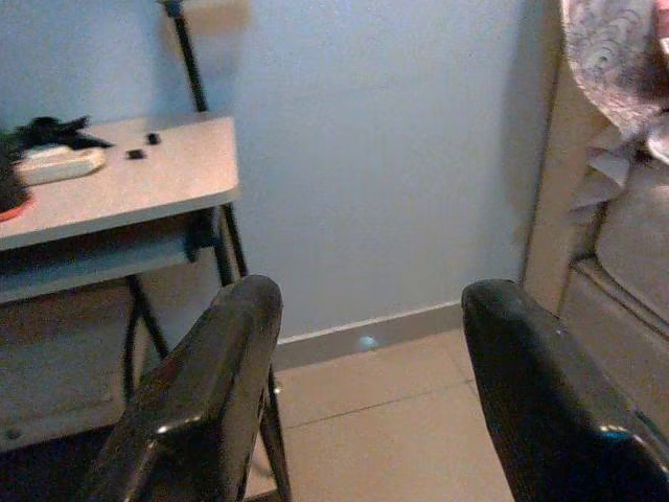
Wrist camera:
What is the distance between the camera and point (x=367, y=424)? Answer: 97.9 centimeters
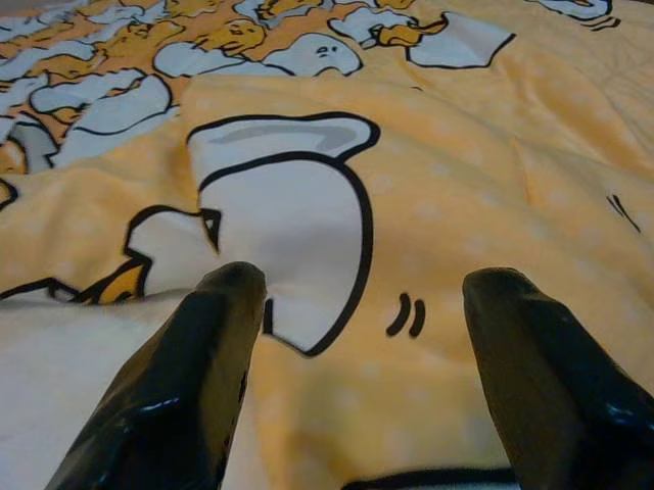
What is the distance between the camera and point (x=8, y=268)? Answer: 23.2 centimeters
